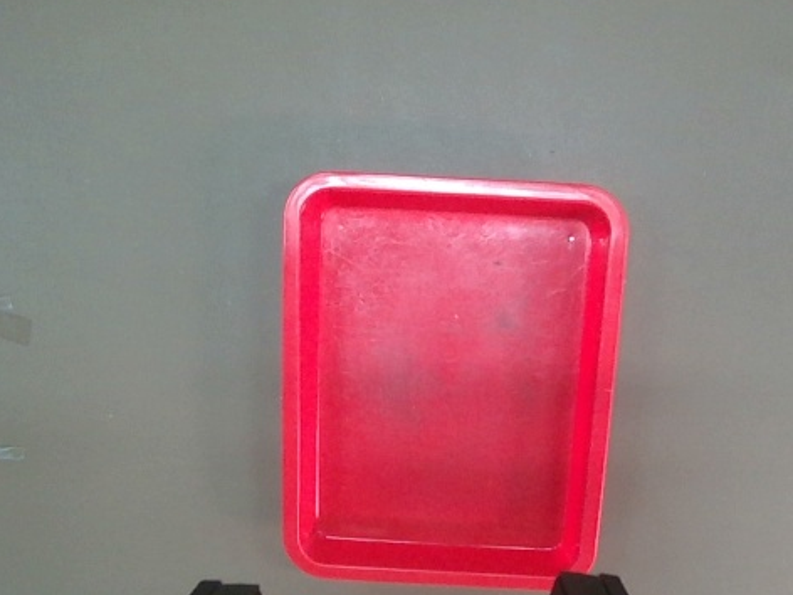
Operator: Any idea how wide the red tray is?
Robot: The red tray: about 0.263m.
